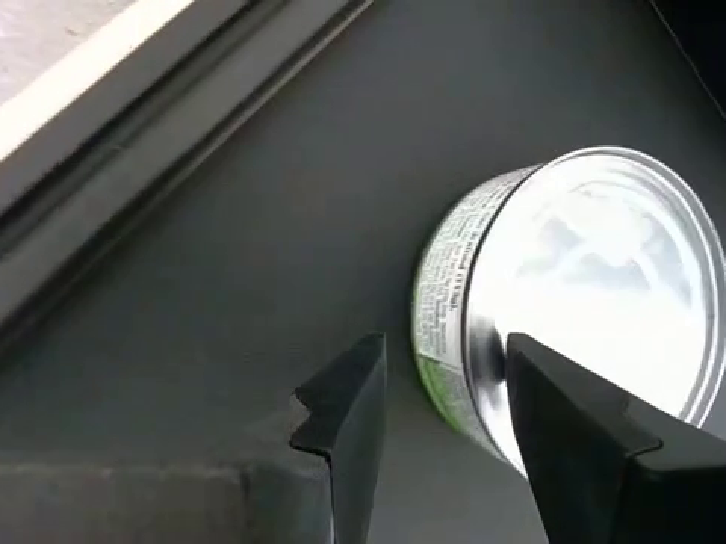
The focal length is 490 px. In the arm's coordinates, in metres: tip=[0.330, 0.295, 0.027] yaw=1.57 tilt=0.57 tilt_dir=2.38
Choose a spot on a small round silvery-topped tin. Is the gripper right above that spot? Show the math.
Small round silvery-topped tin: at (580, 302)
Going straight down, the gripper lands at: (447, 362)
Gap right in the image ~ 0.040 m
Gap up in the image ~ 0.014 m
Image right, in the arm's axes = (cos(yaw), sin(yaw)) = (cos(1.57), sin(1.57)) = (0.001, 1.000)
Image up, in the arm's axes = (-sin(yaw), cos(yaw)) = (-1.000, 0.001)
Move = gap right * image right + gap up * image up = 0.040 * (0.001, 1.000) + 0.014 * (-1.000, 0.001) = (-0.014, 0.040) m
Goal = tip + move = (0.330, 0.295) + (-0.014, 0.040) = (0.316, 0.335) m
Length of the move = sqrt((-0.014)**2 + 0.040**2) = 0.042 m
Lined up (within 0.02 m)? 0.042 >= 0.02, so no
